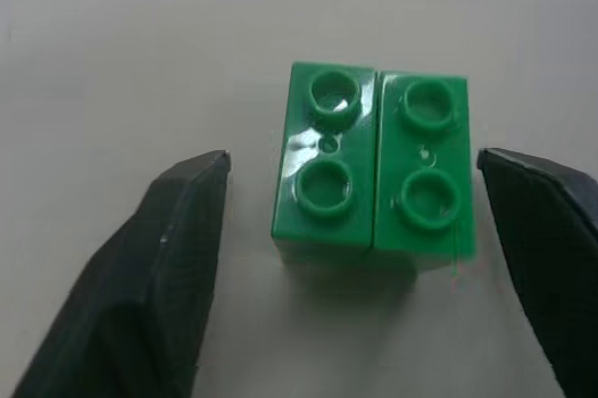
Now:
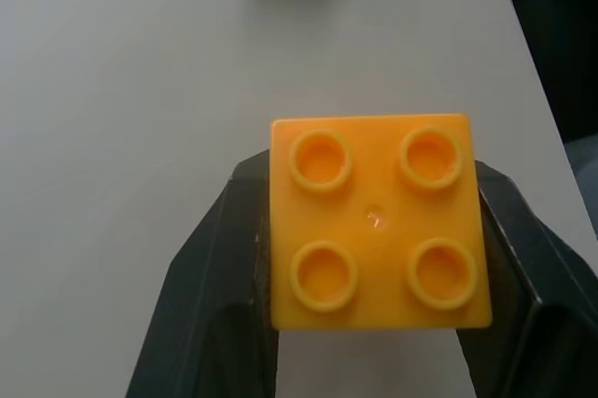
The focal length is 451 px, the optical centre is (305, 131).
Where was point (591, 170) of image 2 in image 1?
out of view
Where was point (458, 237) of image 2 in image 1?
moved
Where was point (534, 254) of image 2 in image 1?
on the gripper
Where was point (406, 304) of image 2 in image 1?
moved
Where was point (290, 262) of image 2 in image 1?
moved
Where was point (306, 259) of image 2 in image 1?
moved
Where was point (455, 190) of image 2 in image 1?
moved
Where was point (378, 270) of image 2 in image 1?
moved
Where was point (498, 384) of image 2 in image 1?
on the gripper
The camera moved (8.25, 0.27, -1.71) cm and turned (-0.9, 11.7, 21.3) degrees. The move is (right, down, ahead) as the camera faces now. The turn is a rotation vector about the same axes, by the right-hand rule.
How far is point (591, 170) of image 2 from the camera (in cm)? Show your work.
Same point in image 1: out of view, so can't triangulate
Depth ≈ 26.9 cm
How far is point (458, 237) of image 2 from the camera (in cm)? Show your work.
Same point in image 1: it moved, so can't triangulate
Depth ≈ 7.0 cm
